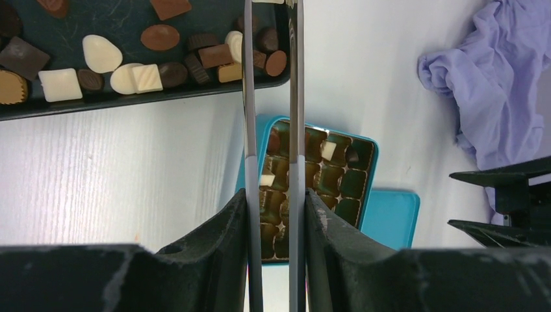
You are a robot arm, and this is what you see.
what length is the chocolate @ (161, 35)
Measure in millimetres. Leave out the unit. 37
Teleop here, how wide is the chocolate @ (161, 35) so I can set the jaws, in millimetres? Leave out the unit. 26
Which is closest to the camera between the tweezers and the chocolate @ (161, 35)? tweezers
